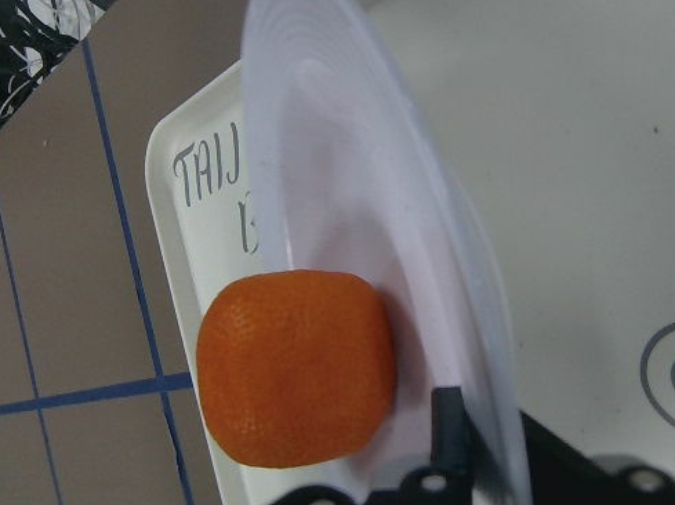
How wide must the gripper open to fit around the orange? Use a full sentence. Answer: The real width of the orange is roughly 61 millimetres.
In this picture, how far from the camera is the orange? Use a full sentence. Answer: By my estimate, the orange is 191 millimetres from the camera.
